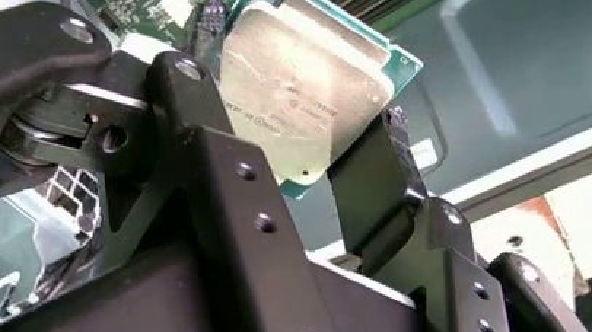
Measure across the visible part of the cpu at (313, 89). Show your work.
True span ≈ 4.6 cm
Edges: (231, 13), (361, 133)
Span in pixels = √((361 − 231)² + (133 − 13)²) = 177 px
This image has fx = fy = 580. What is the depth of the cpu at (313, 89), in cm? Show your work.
Depth = focal length × true span / span in pixels = 580 × 4.6 / 177 = 15.1 cm
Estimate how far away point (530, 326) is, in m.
0.116
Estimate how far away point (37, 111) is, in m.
0.103
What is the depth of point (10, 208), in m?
0.312
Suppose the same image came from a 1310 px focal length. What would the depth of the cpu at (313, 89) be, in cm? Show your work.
Depth = focal length × true span / span in pixels = 1310 × 4.6 / 177 = 34.0 cm
